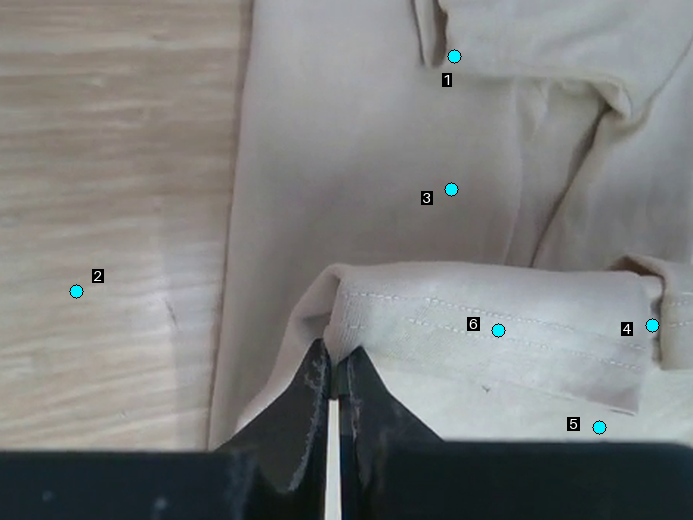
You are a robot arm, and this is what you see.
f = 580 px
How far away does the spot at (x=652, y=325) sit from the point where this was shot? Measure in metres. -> 0.188 metres
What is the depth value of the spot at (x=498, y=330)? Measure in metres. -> 0.166 metres
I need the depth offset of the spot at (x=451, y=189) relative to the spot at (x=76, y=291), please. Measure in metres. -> 0.032 metres
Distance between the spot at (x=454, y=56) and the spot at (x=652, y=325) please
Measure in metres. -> 0.116 metres
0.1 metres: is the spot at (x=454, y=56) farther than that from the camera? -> yes
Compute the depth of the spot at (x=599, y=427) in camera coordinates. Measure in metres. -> 0.209 metres
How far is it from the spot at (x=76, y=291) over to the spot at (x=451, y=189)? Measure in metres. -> 0.143 metres
